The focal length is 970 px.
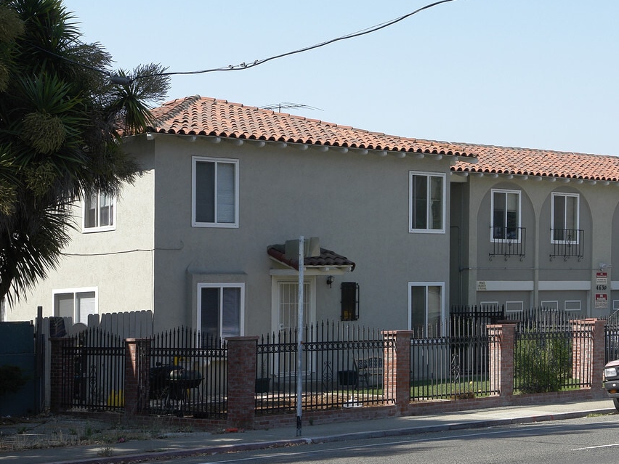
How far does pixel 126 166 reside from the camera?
54.2ft

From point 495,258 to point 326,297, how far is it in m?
7.72

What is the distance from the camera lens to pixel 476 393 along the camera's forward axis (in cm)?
1994

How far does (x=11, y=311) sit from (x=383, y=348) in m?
12.3

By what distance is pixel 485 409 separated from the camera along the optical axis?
1961cm

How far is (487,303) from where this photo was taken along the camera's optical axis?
97.5ft

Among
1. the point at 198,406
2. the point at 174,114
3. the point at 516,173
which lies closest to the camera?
the point at 198,406

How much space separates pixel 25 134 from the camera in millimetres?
14118

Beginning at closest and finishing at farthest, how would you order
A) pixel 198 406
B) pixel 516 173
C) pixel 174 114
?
pixel 198 406 < pixel 174 114 < pixel 516 173

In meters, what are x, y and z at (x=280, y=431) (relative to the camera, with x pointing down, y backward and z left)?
(3.34, -16.38, 0.48)

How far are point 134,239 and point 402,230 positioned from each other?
725 cm

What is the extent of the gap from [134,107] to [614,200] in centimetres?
2094

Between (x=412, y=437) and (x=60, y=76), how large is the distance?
26.6 feet

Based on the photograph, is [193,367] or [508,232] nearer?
[193,367]

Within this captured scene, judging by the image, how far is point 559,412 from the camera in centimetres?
1872

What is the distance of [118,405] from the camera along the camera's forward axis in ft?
61.1

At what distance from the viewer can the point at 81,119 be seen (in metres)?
14.8

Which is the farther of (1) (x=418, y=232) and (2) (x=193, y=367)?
(1) (x=418, y=232)

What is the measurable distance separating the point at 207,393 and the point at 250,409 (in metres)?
1.20

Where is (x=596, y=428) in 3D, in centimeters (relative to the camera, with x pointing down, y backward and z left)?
(323, -1585, -470)

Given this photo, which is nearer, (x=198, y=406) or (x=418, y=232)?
(x=198, y=406)

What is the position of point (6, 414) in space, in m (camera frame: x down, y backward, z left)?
(3.53, -19.12, 5.85)

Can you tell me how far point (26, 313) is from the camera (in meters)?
26.5
